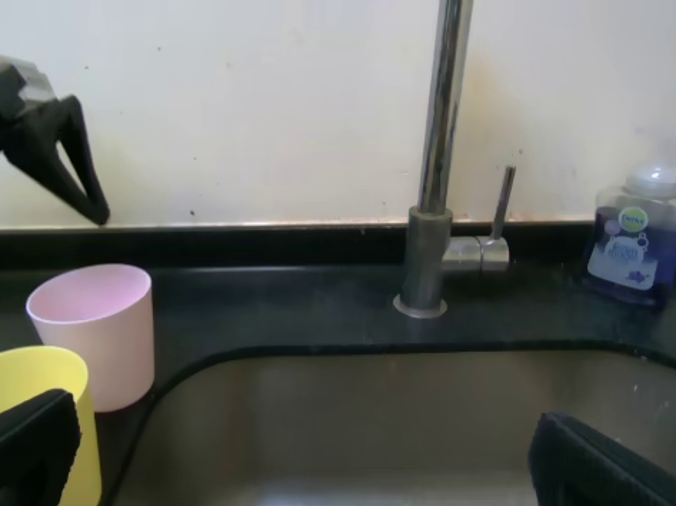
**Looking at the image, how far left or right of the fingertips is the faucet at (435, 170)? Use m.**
0.102m right

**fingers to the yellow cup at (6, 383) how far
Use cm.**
23.0cm

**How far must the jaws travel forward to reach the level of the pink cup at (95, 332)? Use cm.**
16.3cm

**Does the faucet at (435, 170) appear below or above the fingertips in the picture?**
Above

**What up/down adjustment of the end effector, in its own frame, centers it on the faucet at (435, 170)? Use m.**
0.040m down

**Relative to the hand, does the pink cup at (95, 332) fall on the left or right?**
Left

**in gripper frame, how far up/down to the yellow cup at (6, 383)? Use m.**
0.103m down

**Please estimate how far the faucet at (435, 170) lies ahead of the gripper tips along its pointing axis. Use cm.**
30.6cm

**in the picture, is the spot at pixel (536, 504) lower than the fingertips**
Yes

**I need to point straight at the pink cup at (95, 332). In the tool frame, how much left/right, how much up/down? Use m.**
0.133m left, 0.100m down

